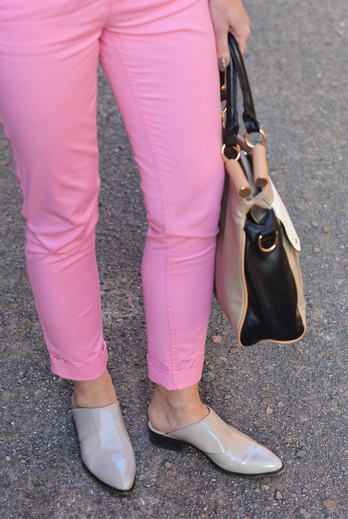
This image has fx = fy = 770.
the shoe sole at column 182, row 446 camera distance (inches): 53.5
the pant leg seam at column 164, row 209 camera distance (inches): 44.6
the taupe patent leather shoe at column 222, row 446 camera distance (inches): 51.5
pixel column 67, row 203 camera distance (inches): 43.5
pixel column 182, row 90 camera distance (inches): 43.0
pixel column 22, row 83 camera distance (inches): 40.5
